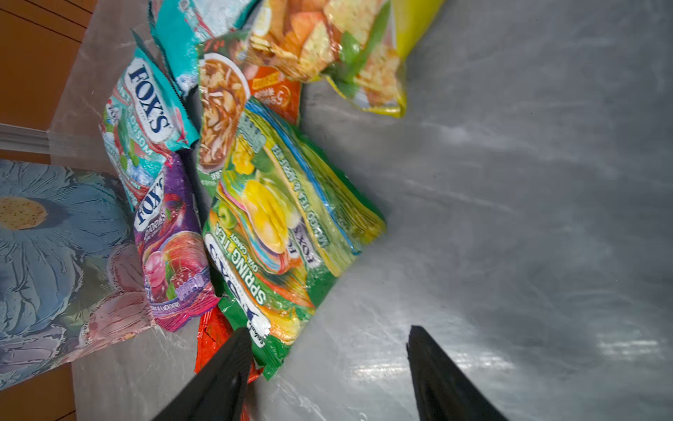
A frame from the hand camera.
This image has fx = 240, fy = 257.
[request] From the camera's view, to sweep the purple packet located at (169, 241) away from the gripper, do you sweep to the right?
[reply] no
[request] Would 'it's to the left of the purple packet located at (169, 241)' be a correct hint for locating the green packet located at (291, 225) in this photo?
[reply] no
